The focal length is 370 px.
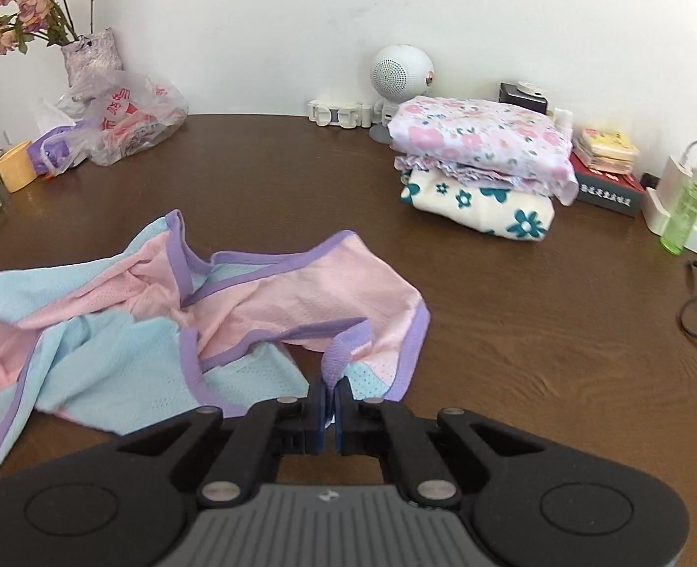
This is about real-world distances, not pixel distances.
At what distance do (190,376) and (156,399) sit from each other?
2.5 centimetres

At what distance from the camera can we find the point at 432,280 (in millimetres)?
278

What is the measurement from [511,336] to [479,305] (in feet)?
0.111

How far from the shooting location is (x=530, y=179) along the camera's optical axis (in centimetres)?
28.0

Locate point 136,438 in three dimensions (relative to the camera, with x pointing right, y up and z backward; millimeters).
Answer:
(-48, -35, -68)

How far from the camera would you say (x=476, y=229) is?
312 mm

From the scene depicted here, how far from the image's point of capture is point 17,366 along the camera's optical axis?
198 millimetres

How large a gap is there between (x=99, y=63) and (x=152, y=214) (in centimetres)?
51.5

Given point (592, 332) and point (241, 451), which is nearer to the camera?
point (241, 451)

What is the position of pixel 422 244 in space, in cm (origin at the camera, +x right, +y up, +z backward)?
(6.3, 3.3, -30.8)

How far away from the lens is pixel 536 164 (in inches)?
10.36

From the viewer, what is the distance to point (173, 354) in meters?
0.200

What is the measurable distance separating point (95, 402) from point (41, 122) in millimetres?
668

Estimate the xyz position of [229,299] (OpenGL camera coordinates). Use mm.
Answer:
(-78, -10, -233)

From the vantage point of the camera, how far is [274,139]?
487 mm

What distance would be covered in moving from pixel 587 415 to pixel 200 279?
28.5 cm

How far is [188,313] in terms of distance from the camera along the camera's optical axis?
233 millimetres

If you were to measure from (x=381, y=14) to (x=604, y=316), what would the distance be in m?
0.454

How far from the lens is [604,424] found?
18.3cm

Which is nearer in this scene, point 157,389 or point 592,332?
point 157,389

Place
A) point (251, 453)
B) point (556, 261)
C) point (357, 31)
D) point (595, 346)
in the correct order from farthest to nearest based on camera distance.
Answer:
point (357, 31) > point (556, 261) > point (595, 346) > point (251, 453)

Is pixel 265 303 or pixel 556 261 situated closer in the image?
pixel 265 303

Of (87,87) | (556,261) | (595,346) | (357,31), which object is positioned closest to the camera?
(595,346)
